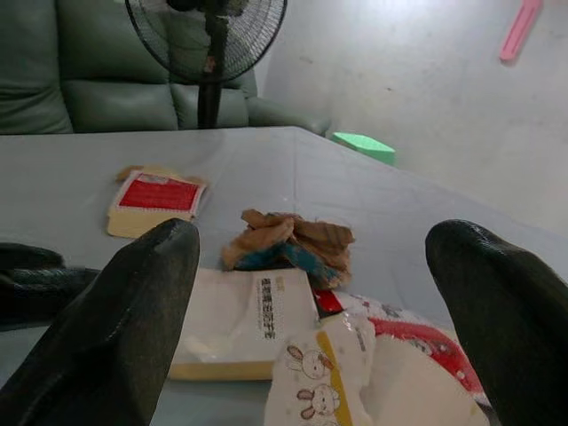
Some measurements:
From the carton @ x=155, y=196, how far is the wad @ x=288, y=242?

15.7 cm

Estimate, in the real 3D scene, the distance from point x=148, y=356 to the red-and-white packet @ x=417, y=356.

18.7 cm

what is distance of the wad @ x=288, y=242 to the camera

32.7 cm

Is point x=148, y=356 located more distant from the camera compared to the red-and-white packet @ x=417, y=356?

No

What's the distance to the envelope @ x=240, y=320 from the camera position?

24.9 cm

